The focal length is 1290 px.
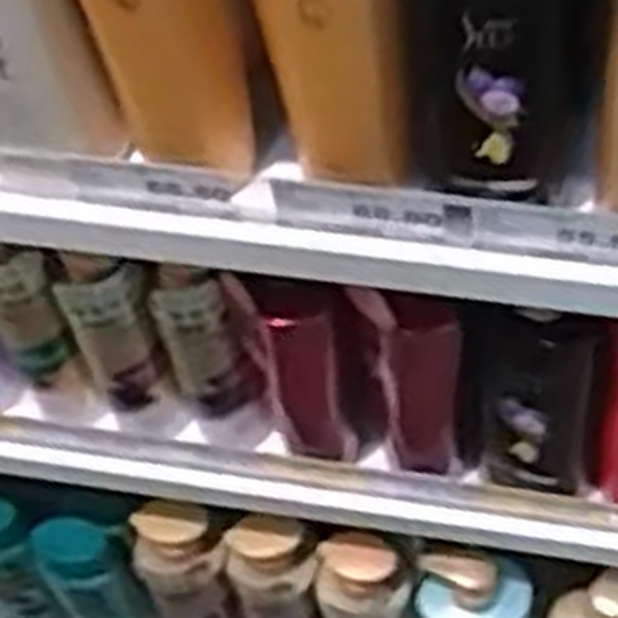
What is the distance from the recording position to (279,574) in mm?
1039

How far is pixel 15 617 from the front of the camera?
1.219 meters

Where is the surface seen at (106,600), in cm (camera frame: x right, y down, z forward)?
(-16.7, 24.1, 112.3)

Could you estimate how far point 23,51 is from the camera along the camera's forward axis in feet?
2.114

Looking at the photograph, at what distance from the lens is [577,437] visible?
816mm

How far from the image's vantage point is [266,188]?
67.7 centimetres

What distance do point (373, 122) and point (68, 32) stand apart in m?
0.156

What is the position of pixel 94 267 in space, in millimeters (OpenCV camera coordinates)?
(-132, -26, 819)

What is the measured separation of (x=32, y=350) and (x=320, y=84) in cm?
37.0

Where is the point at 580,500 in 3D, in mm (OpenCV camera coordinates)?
(185, 130, 878)

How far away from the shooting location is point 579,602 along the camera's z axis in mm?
980

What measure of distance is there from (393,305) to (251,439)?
0.227m

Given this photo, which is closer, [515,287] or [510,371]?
[515,287]

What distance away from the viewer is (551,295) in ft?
2.158

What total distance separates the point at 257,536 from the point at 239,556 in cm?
2.3

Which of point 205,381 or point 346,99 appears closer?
point 346,99

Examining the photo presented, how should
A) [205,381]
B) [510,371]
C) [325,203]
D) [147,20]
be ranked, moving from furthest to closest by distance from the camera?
[205,381] > [510,371] > [325,203] > [147,20]

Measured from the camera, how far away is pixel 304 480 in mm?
931

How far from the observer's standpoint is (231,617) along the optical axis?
1159mm

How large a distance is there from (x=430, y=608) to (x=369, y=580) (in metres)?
0.054

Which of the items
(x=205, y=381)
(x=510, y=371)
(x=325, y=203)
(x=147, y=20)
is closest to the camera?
(x=147, y=20)

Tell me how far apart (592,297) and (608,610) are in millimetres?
395
